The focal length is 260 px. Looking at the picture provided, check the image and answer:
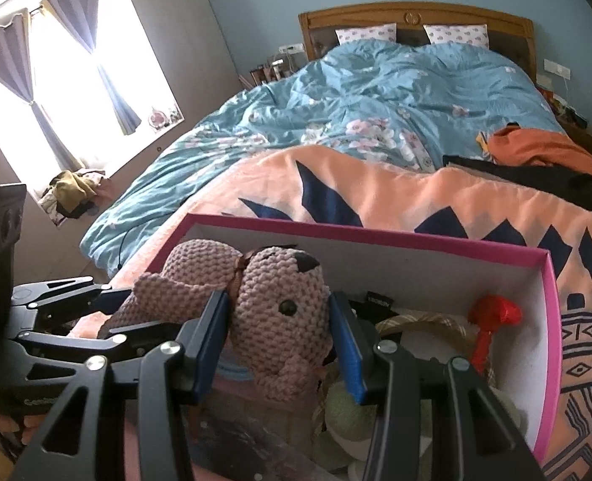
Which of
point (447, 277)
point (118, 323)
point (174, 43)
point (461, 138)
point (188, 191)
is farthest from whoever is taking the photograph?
point (174, 43)

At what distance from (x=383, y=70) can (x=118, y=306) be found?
134.2cm

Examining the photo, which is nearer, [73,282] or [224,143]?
[73,282]

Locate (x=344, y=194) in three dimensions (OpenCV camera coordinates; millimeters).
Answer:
(68, -64, 356)

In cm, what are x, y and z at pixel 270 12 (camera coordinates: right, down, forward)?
(-17.9, -198.1, 159.5)

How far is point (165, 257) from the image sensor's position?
0.206 metres

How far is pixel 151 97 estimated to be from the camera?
1.850 meters

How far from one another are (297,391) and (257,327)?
36 millimetres

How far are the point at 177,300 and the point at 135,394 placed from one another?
0.064m

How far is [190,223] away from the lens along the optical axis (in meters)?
0.228

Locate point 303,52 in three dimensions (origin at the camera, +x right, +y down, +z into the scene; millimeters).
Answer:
(96, -1582, 1773)

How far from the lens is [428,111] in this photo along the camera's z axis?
66.9 cm

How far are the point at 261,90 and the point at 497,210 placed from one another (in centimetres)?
129.1

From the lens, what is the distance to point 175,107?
1941mm

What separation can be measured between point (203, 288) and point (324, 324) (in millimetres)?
62

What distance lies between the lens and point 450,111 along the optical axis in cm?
67.7

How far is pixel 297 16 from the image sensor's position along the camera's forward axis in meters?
1.546

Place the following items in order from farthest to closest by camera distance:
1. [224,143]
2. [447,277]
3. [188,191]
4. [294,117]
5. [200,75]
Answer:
[200,75] > [224,143] > [294,117] > [188,191] > [447,277]

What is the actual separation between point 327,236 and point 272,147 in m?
0.713

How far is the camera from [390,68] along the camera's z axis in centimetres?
99.6

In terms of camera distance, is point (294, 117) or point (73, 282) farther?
point (294, 117)

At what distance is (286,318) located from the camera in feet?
0.346

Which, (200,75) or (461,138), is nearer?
(461,138)
